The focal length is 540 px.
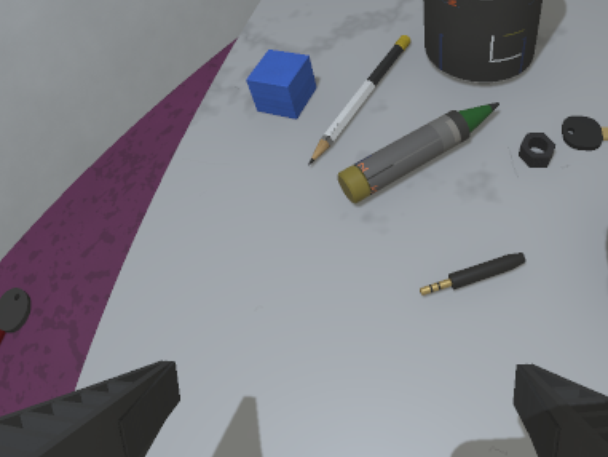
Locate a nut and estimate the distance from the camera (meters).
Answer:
[536,157], 0.240 meters

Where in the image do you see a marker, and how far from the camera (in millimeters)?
(410, 152), 247 millimeters

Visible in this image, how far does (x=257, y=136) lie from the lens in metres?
0.293

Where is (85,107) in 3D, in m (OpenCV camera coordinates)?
(-0.271, -0.145, 0.613)

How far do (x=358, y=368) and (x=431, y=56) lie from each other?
180mm

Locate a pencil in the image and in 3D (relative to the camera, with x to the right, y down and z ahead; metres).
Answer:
(359, 96), at (0.029, -0.072, 0.285)

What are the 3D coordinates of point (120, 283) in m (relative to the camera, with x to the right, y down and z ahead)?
(-0.094, 0.027, 0.261)

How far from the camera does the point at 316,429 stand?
204mm

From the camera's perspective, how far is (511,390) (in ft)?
0.637

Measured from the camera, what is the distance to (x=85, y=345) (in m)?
0.247

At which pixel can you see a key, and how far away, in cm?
(596, 133), 24.7 cm

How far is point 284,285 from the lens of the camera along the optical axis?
0.241 m

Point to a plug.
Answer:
(477, 272)

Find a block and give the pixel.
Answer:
(281, 83)

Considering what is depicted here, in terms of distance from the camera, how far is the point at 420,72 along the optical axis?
0.296 metres

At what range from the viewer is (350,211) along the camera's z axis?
0.836ft

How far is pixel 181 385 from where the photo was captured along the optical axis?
0.226 metres
